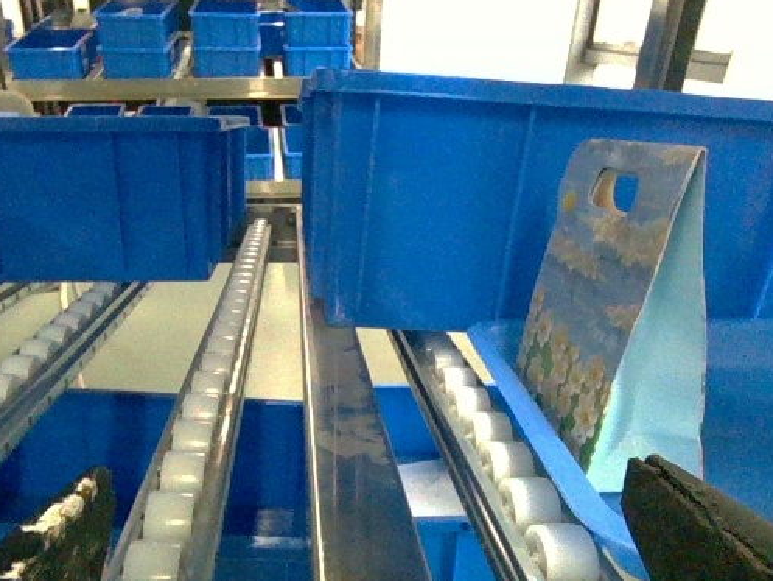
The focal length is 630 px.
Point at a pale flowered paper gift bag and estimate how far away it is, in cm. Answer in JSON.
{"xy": [612, 362], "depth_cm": 27.0}
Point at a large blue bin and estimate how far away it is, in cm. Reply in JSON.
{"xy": [108, 217], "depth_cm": 65.7}
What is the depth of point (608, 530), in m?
0.227
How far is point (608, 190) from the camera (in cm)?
31.6
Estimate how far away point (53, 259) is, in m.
0.669
